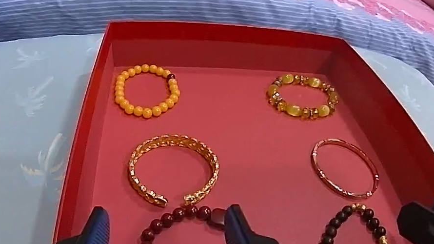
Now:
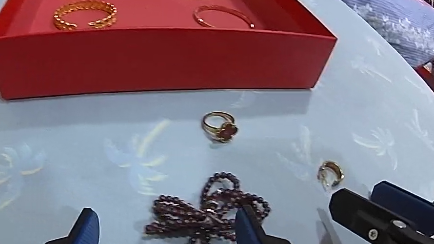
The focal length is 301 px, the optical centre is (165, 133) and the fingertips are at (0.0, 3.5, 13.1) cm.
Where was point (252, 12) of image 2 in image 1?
[371, 145]
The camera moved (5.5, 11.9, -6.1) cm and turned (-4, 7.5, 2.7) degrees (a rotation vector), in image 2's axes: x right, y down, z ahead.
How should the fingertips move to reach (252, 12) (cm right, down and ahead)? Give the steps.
Match in image 1: (371, 145)
Lens distortion: too large to triangulate
Estimated depth ≈ 30.4 cm
Right of the camera ≈ 9.7 cm
Down from the camera ≈ -13.4 cm
Offset = (right, down, depth) - fingertips = (9.7, -13.4, 30.4) - (0.0, 3.5, 13.1) = (9.7, -16.9, 17.3) cm
Is that point where the fingertips would close? no
